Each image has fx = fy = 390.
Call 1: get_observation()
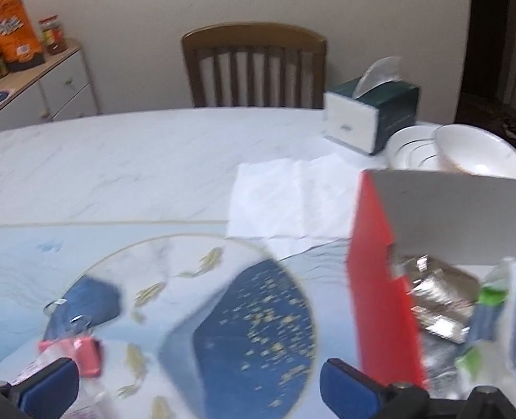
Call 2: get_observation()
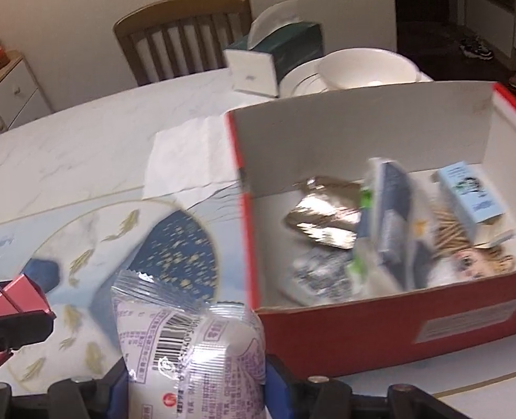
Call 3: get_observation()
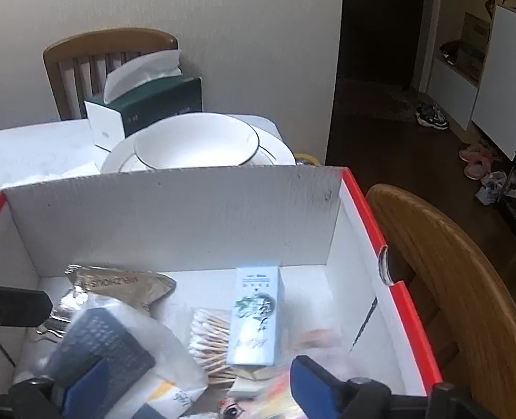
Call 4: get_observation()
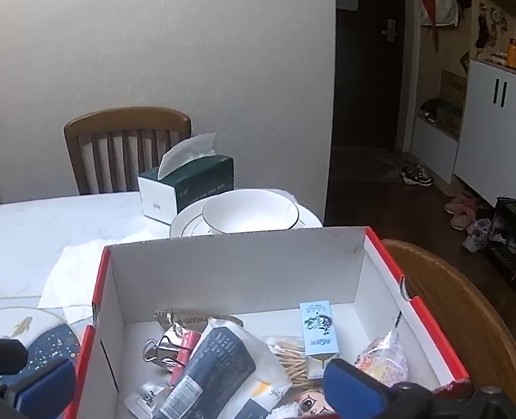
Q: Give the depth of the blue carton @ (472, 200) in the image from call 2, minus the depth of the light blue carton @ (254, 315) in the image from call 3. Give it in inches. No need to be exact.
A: 2 inches
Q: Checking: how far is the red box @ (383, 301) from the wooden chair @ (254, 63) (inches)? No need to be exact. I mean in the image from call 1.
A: roughly 44 inches
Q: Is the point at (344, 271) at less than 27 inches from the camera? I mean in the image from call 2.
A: yes
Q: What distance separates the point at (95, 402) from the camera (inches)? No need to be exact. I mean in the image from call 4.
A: roughly 10 inches
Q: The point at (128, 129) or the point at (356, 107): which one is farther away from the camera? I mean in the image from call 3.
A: the point at (356, 107)
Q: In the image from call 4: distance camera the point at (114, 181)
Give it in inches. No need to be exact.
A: roughly 53 inches
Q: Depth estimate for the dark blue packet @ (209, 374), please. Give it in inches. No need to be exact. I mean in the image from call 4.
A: roughly 10 inches
